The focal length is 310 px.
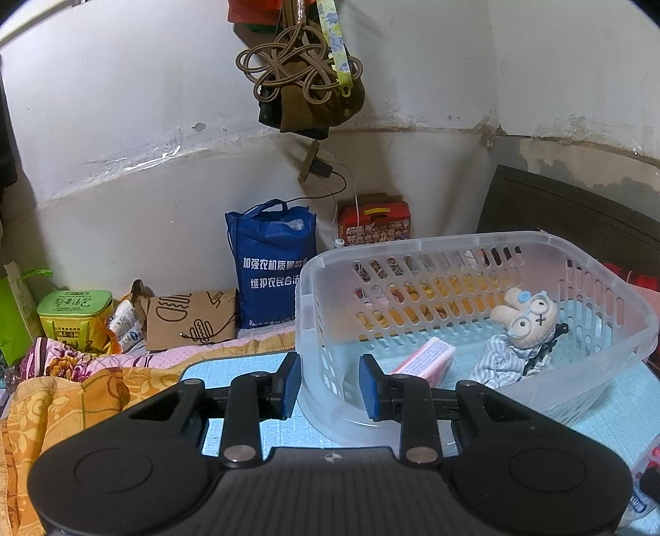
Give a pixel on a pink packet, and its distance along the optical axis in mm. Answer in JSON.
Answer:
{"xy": [425, 358], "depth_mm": 226}

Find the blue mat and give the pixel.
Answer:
(618, 408)

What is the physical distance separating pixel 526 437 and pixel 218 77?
3.289 feet

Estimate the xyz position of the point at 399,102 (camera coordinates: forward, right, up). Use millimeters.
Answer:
(905, 237, 684)

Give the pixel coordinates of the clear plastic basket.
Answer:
(610,289)

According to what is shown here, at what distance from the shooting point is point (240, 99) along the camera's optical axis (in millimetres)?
745

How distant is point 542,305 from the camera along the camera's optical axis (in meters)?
0.218

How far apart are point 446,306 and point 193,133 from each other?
2.778 ft

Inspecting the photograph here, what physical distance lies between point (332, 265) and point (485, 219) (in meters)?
1.162

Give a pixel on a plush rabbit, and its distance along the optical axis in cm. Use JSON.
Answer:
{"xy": [524, 325], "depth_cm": 22.0}

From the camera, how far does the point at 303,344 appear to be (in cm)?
17.2

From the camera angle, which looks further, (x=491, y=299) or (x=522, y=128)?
(x=522, y=128)

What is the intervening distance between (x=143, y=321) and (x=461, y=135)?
4.475 ft

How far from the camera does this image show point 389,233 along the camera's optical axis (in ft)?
3.514

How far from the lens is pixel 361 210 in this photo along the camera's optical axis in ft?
3.325

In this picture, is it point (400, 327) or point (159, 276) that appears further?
point (159, 276)

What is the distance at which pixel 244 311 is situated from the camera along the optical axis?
0.934 metres

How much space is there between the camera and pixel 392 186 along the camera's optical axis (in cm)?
104.9

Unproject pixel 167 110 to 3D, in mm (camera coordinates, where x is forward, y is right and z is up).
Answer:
(682, -483, 544)

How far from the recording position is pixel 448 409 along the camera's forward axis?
88 millimetres

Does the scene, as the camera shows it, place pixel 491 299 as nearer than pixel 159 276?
Yes
